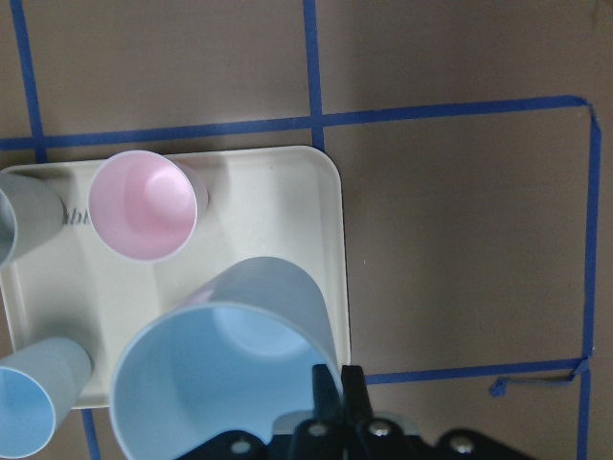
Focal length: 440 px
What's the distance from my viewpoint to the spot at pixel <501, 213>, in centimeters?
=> It's roughly 39.5 centimetres from the lens.
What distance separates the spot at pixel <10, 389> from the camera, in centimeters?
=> Around 36.6 centimetres.
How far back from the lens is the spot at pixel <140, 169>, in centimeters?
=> The camera is 34.9 centimetres from the spot at pixel <140, 169>.
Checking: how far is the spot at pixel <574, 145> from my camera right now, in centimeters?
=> 38.4 centimetres or so.
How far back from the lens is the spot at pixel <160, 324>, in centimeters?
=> Around 16.1 centimetres.
